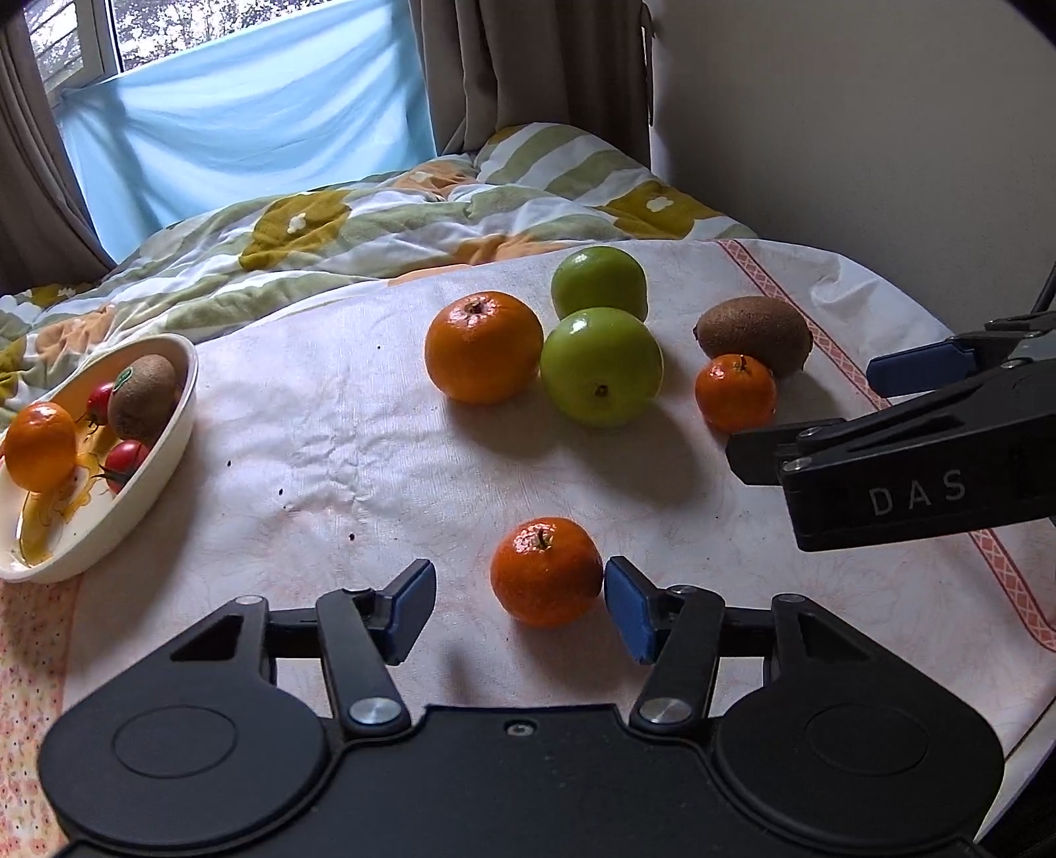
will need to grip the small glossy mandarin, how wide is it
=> 3.4 cm.
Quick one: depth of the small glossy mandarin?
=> 14.1 cm.
